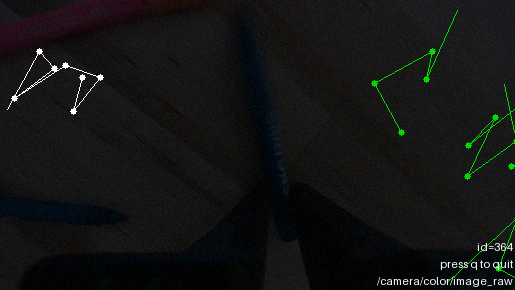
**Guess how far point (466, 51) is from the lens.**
Point (466, 51) sits about 9.7 centimeters away.

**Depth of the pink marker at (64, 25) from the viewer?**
About 8.4 centimeters from the camera.

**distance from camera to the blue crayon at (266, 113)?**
Roughly 9.1 centimeters from the viewpoint.

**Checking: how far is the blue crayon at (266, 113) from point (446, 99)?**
Around 6.8 centimeters, point to point.

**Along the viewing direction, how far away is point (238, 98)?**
Depth: 9.4 centimeters.

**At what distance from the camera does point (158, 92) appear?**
Its depth is about 9.3 centimeters.

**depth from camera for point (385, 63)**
9.6 centimeters from the camera.

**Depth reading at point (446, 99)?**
Its depth is about 10.0 centimeters.

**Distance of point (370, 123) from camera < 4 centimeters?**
No

